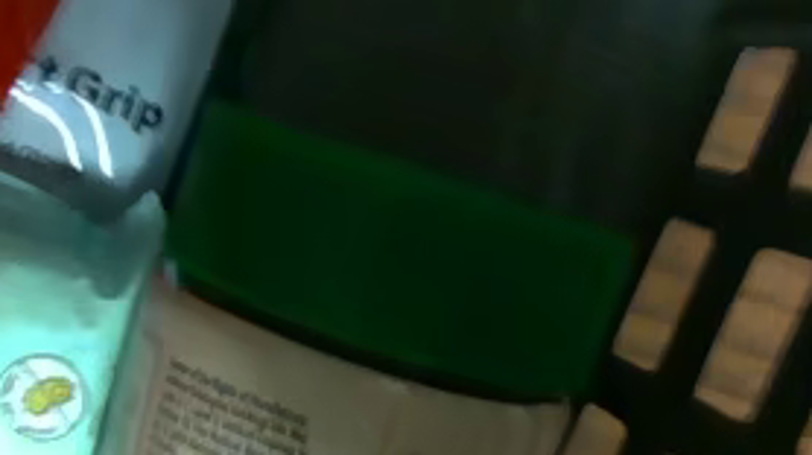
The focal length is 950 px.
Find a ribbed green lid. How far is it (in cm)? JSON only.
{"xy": [340, 243], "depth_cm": 11.4}
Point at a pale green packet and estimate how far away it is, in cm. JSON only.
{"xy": [33, 272], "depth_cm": 13.9}
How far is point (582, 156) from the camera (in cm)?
17.6
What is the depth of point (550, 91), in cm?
17.2
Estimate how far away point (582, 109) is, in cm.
17.4
